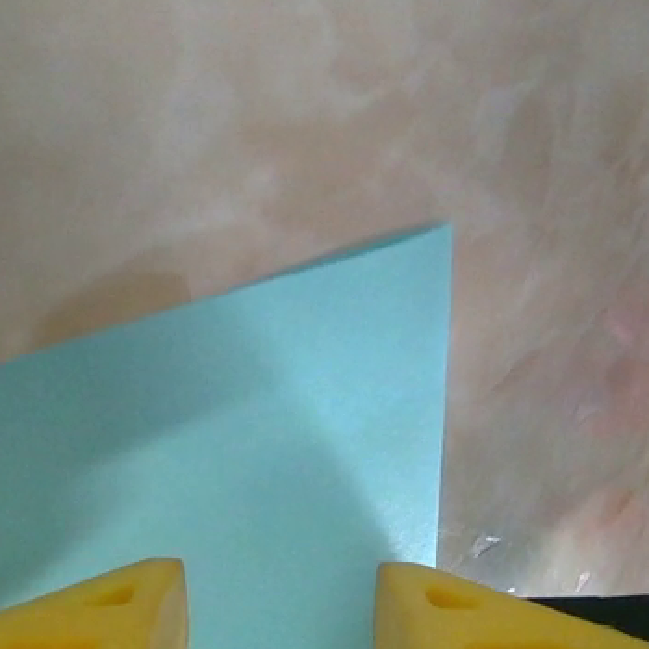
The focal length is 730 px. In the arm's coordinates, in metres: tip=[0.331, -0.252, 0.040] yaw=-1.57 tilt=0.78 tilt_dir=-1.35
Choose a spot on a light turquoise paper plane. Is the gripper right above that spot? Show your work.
Light turquoise paper plane: pixel (247, 434)
Spot straight below the gripper: (166, 520)
Gap right in the image ≈ 0.016 m
Gap up in the image ≈ 0.010 m
Image right, in the arm's axes = (cos(yaw), sin(yaw)) = (cos(-1.57), sin(-1.57)) = (0.001, -1.000)
Image up, in the arm's axes = (-sin(yaw), cos(yaw)) = (1.000, 0.001)
Move = gap right × image right + gap up × image up = 0.016 × (0.001, -1.000) + 0.010 × (1.000, 0.001) = (0.010, -0.016) m
Goal = tip + move = (0.331, -0.252) + (0.010, -0.016) = (0.341, -0.268) m
Distance to move = √(0.010² + (-0.016)²) = 0.019 m
Lined up (within 0.02 m)? 0.019 < 0.02, so yes
